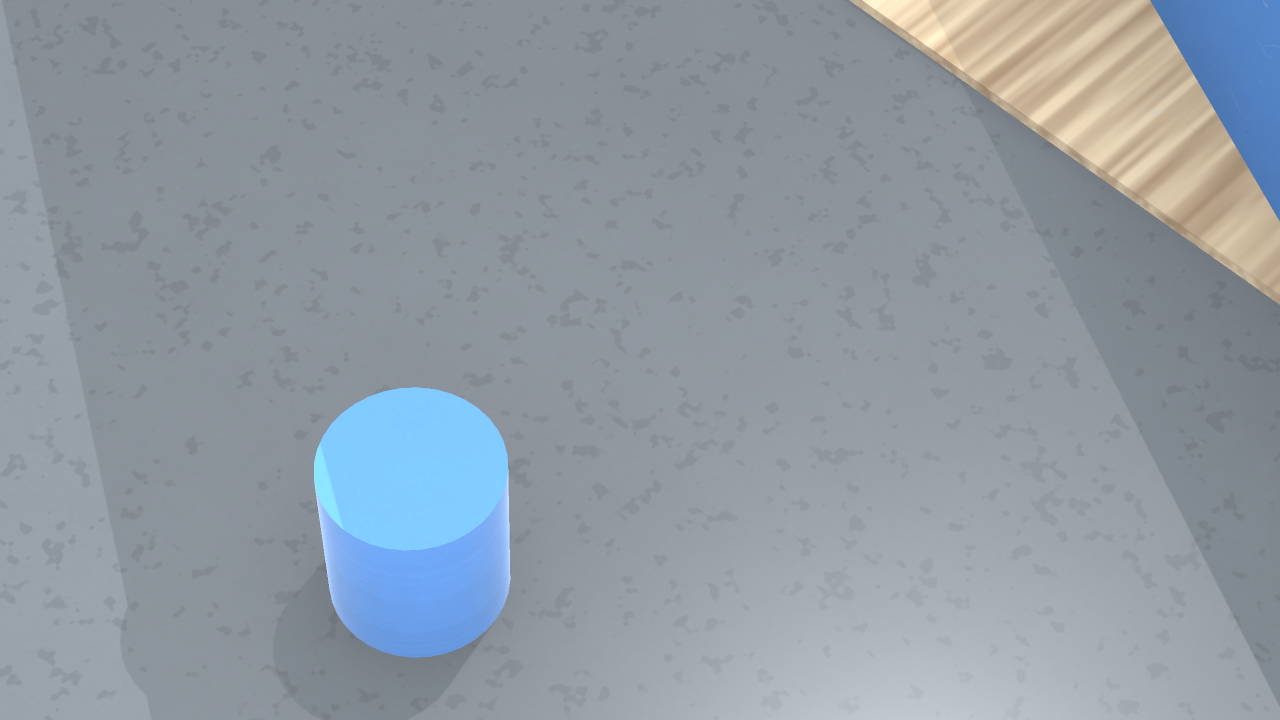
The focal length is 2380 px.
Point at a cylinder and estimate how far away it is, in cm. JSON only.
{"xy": [414, 520], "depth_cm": 29.2}
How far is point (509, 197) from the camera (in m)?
0.36
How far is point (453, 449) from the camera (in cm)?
29.8
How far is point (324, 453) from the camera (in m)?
0.30
